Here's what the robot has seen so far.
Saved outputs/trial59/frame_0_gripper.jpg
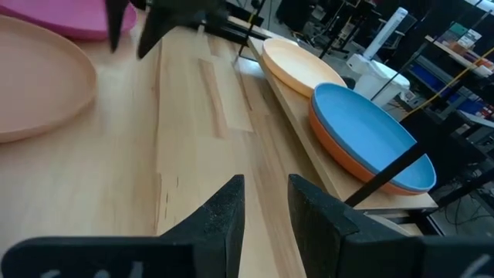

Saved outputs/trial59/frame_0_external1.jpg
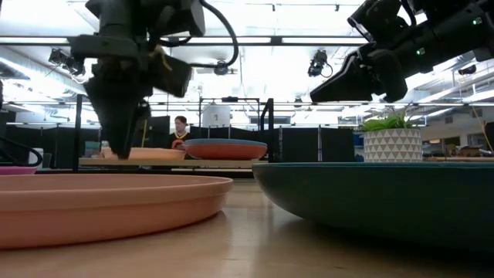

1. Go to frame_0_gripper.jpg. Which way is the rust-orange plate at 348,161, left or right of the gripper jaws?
Right
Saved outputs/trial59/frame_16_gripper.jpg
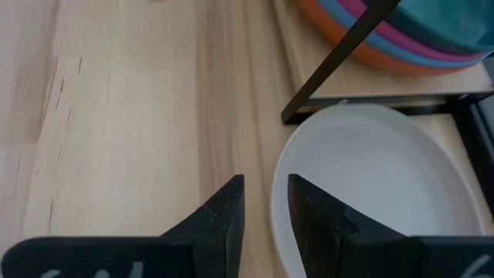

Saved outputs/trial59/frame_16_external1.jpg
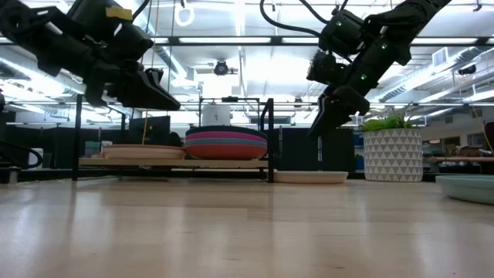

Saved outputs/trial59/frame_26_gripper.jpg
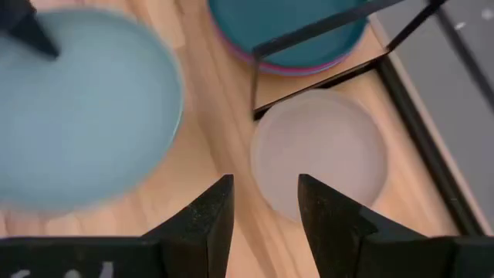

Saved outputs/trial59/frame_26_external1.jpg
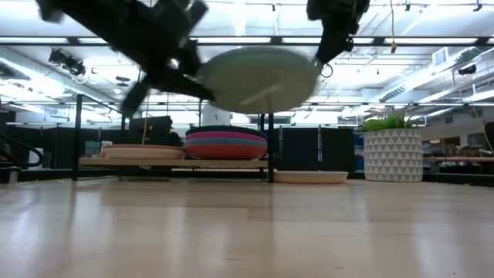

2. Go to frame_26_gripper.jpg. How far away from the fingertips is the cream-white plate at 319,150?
261 millimeters
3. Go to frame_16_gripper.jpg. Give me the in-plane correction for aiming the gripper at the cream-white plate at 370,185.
Right: 100 millimeters and down: 60 millimeters
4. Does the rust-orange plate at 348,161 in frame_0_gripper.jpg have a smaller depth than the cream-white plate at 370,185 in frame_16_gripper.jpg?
No
